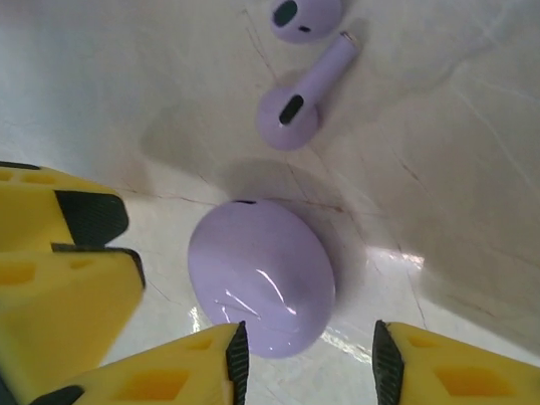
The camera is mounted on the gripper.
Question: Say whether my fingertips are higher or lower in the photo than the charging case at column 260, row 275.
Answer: lower

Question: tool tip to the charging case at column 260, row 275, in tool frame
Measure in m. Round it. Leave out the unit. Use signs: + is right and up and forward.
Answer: (-0.01, 0.01, 0.02)

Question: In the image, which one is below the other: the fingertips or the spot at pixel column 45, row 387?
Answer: the spot at pixel column 45, row 387

